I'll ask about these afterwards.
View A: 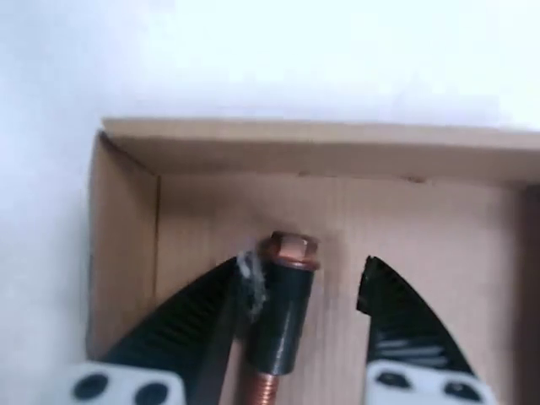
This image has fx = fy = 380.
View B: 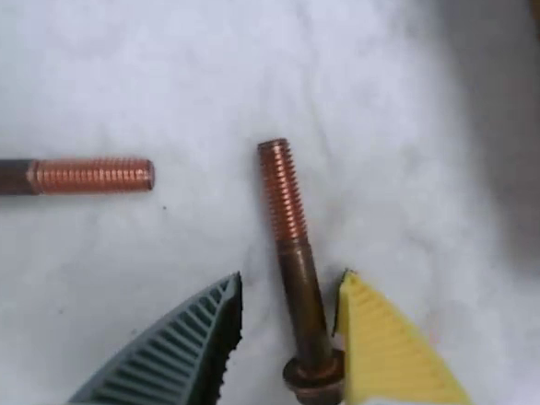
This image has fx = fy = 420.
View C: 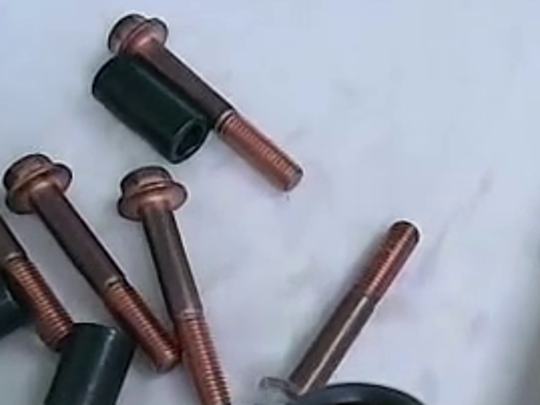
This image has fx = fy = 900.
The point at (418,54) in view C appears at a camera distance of 31 centimetres.
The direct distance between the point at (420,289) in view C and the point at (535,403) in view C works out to 5 centimetres.
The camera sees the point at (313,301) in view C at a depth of 27 centimetres.
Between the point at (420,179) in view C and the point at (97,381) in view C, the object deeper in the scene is the point at (420,179) in view C.
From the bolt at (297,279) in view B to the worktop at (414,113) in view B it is 6 centimetres.
